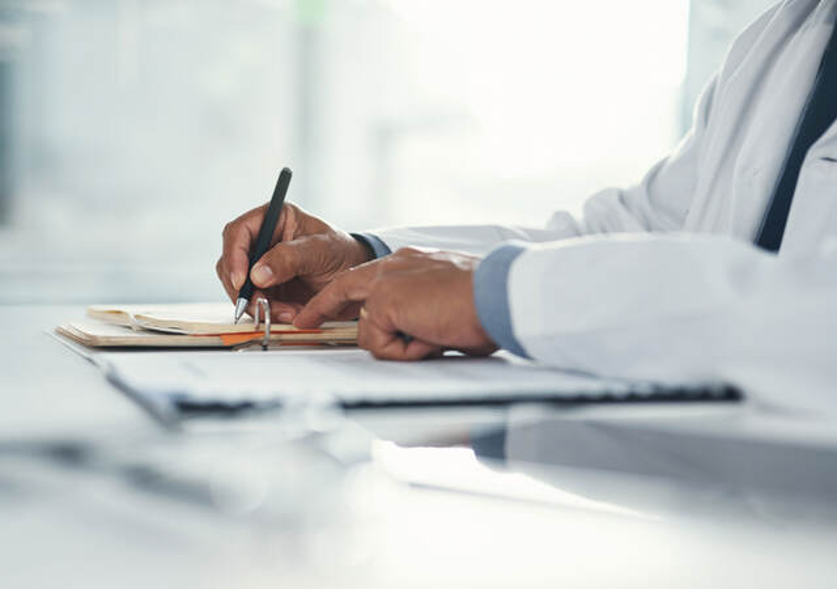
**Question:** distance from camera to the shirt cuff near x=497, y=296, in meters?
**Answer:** 0.831 m.

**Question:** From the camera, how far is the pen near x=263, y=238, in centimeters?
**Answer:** 120.9 cm.

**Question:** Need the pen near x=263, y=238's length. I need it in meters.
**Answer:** 0.157 m.

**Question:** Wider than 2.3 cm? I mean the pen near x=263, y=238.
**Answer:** No.

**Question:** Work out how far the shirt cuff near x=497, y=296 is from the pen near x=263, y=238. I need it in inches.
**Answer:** 17.0 in.

